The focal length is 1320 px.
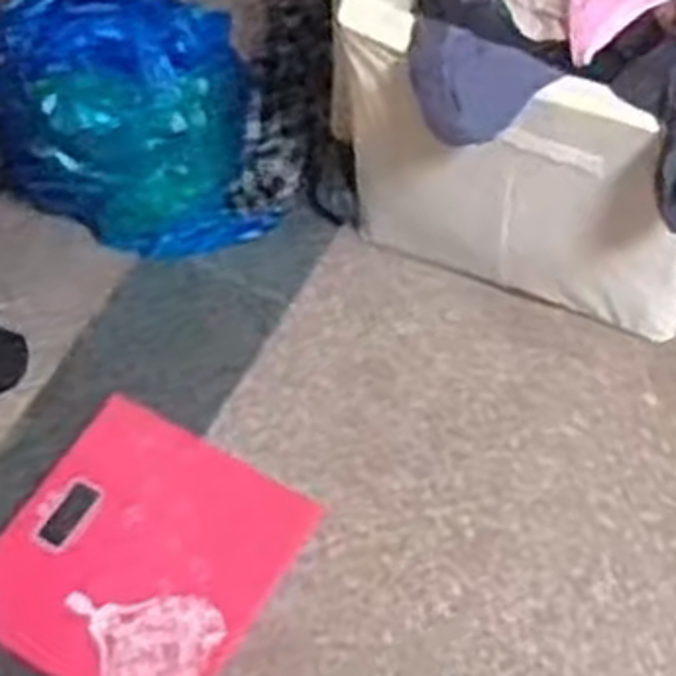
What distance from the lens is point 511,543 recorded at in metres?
1.464

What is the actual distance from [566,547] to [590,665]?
0.129 meters

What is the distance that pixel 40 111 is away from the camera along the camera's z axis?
1523 millimetres

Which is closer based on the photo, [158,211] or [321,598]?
[321,598]

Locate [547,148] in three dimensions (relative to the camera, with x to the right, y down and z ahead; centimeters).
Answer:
(20.8, -18.9, 130.1)

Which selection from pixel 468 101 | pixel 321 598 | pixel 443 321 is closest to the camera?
pixel 468 101

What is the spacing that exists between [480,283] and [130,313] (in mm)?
418

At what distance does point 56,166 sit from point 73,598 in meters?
0.481

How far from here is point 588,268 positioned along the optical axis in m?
1.480

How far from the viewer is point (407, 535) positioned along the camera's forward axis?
1.475 meters

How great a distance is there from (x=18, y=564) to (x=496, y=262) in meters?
0.614

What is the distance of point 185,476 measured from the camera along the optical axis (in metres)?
1.530

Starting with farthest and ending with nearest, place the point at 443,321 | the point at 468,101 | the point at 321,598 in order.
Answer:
the point at 443,321 > the point at 321,598 > the point at 468,101

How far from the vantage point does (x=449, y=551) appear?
1462mm

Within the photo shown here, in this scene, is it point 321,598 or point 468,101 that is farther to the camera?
point 321,598

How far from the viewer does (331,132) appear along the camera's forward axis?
1.580m

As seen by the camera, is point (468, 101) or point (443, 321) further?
point (443, 321)

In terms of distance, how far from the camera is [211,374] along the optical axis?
1598 millimetres

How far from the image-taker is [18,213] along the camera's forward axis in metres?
1.613

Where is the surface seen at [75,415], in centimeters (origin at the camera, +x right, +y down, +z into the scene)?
(-29.3, 8.5, 157.8)

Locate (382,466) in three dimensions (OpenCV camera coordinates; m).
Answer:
(0.052, 0.144, 1.522)

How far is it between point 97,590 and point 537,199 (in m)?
0.621

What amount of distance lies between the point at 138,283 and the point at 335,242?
0.786 feet
